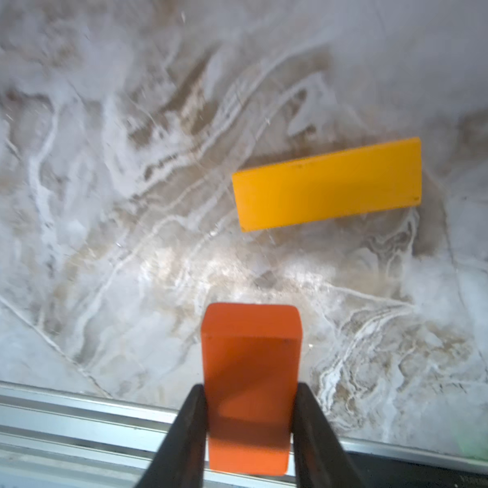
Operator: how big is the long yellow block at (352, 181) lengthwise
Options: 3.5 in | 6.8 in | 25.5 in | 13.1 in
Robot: 3.5 in
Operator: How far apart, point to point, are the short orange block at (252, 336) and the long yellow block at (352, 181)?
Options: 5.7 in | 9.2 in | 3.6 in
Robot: 3.6 in
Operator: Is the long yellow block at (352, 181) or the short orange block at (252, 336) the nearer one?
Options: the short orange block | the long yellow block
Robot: the short orange block
